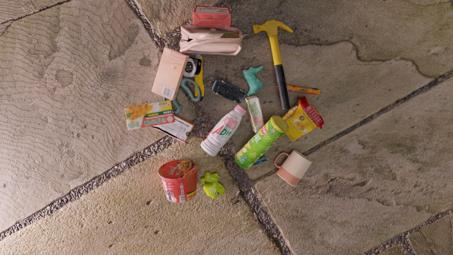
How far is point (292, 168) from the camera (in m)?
1.14
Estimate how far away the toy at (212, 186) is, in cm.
120.0
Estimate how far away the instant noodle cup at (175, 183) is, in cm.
114.0
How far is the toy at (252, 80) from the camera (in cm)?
111.3
